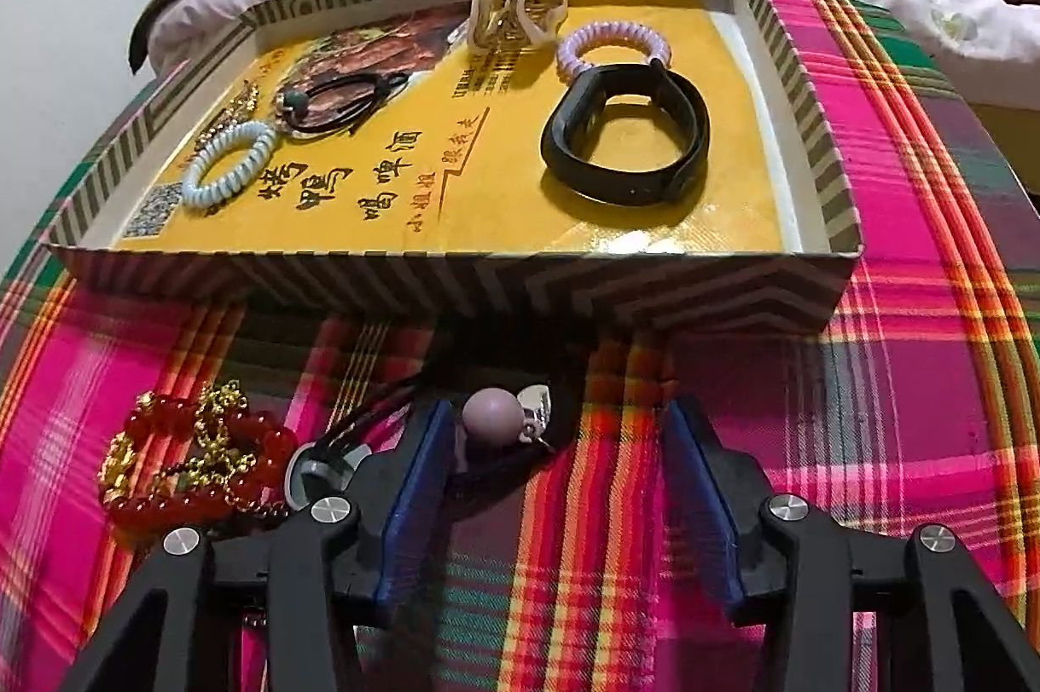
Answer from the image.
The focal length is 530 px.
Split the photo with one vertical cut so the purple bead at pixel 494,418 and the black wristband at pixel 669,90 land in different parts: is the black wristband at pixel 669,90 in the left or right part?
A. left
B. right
B
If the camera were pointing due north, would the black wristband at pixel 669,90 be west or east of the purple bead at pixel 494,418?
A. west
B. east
B
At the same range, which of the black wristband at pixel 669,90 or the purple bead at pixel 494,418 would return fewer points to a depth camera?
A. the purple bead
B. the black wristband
A
